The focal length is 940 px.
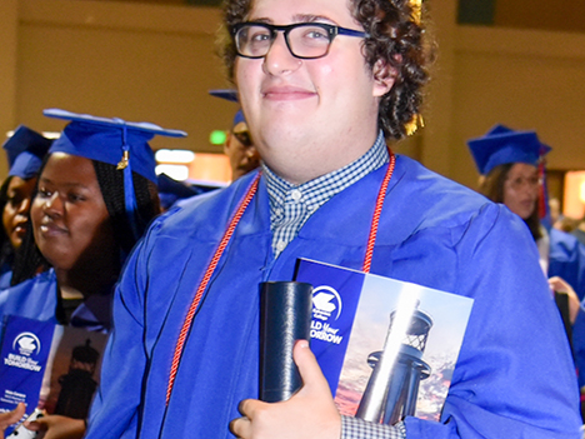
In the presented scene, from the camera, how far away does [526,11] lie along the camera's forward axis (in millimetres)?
14192

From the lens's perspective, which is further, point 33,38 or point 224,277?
point 33,38

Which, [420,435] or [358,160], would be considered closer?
[420,435]

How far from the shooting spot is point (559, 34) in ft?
46.5

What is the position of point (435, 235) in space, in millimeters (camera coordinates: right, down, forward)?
(211, 24, 1388)

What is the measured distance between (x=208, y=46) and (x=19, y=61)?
2.62 meters

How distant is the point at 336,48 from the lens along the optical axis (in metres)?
1.47

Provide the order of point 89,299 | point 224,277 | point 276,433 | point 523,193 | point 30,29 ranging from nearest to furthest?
1. point 276,433
2. point 224,277
3. point 89,299
4. point 523,193
5. point 30,29

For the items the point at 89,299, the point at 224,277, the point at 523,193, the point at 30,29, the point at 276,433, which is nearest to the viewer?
the point at 276,433

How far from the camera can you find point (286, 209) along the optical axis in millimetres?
1566

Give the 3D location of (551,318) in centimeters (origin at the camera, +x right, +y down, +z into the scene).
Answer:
(37, 14, 137)

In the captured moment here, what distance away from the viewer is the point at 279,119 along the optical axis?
146cm

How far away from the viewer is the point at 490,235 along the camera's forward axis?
4.53ft

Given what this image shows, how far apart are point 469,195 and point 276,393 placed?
44cm

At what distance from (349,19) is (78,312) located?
139 centimetres

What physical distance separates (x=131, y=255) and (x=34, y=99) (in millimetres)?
11720

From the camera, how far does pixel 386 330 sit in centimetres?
130

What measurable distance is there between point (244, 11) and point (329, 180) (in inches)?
13.7

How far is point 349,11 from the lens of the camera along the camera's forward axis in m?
1.51

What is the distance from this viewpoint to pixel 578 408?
1.38m

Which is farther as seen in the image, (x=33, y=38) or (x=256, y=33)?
(x=33, y=38)

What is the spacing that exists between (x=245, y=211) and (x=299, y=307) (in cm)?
37

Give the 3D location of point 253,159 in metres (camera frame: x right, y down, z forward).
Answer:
(-0.17, -0.25, 3.96)
